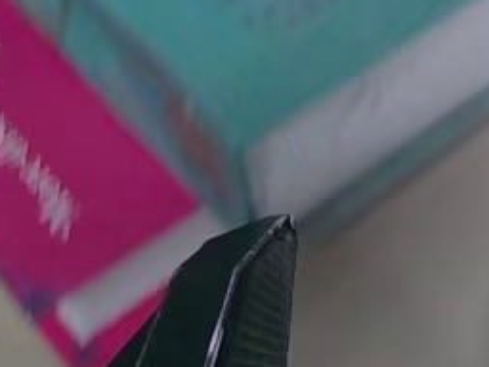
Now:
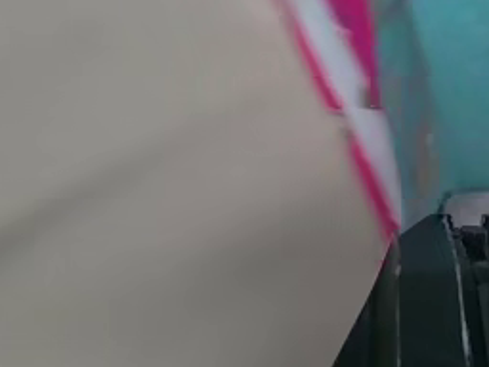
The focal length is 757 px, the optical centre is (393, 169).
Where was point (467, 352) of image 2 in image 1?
on the gripper
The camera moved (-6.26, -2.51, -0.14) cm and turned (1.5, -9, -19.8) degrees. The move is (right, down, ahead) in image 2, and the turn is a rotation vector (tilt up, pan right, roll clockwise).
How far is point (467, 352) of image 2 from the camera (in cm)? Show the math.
Same point in image 1: it moves with the camera, so can't triangulate
Depth by eye ≈ 6.6 cm
